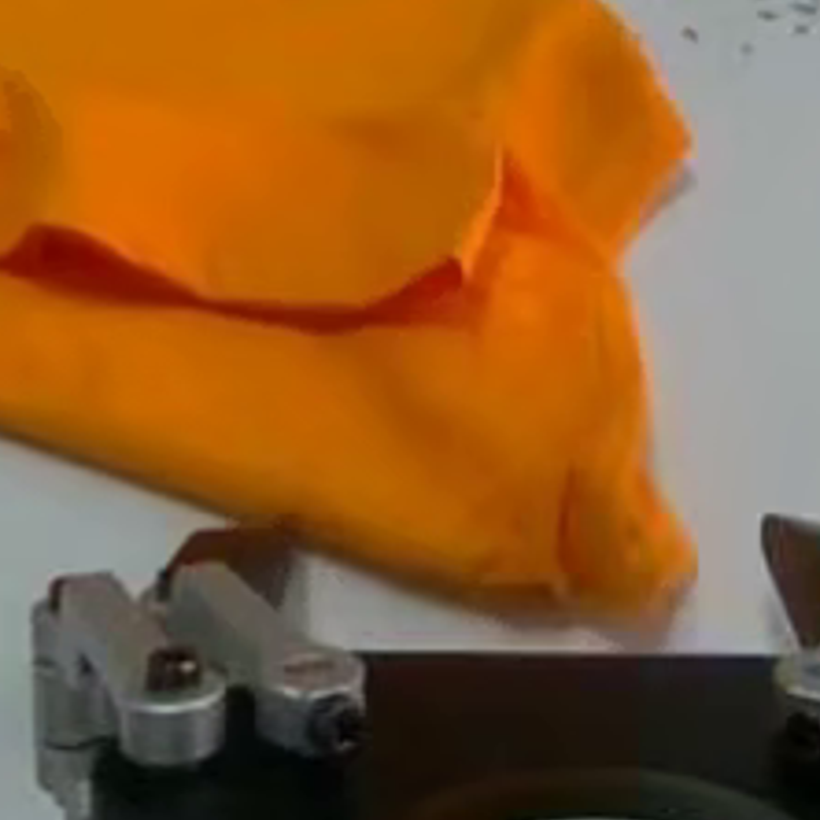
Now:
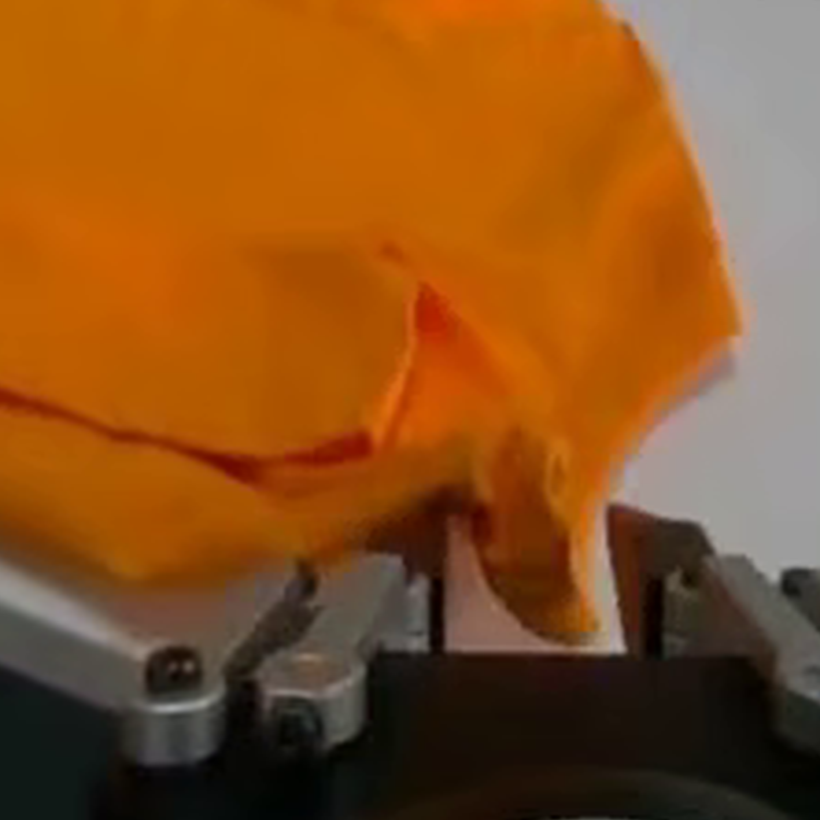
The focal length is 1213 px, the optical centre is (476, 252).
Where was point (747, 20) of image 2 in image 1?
[738, 87]
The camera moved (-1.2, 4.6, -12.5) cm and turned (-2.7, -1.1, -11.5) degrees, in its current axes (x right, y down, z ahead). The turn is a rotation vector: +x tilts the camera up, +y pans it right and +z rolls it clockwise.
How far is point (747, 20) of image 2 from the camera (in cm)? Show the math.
Match in image 1: (738, 87)
Lens distortion: small
Corrected for the turn = (738, 87) rotated by (2.7, 1.1, 11.5) degrees = (798, 87)
Disparity in y = 87 - 20 = 67 px
Pixels from centre = 87 - 252 = -165 px
Depth = (focal length * move down - pixels from centre * move ahead) / disparity = (1213 * 4.6 - (-165) * (-12.5)) / 67 = (5579.8 - 2062.5) / 67 = 3517.3 / 67 = 52.5 cm
